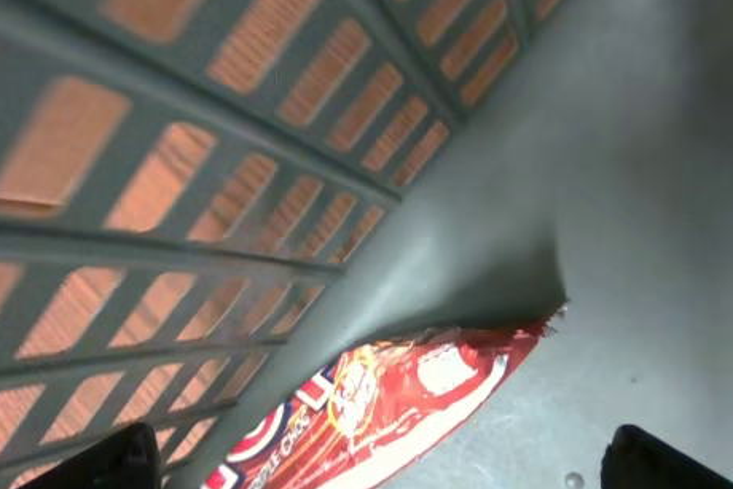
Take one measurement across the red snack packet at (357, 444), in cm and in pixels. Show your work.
Real span ≈ 4.7 cm
Edge pixels: (310, 381), (385, 481)
Span in the image = sqrt((385 - 310)^2 + (481 - 381)^2) = 125 px
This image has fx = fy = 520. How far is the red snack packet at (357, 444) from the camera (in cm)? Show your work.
Distance = focal length * real span / span in the image = 520 * 4.7 / 125 = 19.6 cm
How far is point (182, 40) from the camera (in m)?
0.082
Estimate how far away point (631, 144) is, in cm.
17.8
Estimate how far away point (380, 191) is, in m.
0.171
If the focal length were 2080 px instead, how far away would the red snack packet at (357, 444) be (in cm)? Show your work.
Distance = focal length * real span / span in the image = 2080 * 4.7 / 125 = 78.2 cm
